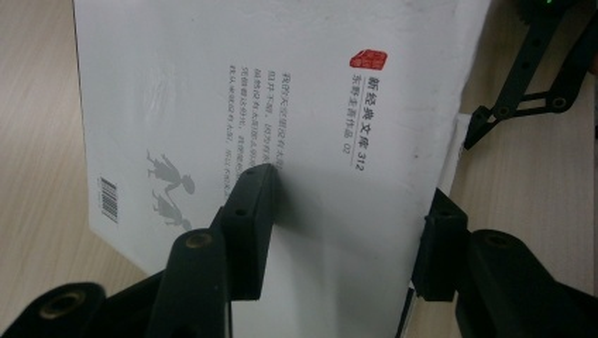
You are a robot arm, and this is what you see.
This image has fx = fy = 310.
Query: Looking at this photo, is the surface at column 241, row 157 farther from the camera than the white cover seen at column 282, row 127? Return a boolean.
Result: true
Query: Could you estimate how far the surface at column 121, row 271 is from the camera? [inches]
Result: Its depth is about 9.4 in.
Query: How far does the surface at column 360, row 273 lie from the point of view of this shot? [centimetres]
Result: Estimated at 9.4 cm.
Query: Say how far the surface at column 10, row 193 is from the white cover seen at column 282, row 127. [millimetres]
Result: It comes to 321 mm.
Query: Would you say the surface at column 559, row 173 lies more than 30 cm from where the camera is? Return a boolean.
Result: false
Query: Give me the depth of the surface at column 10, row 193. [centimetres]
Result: Estimated at 28.5 cm.
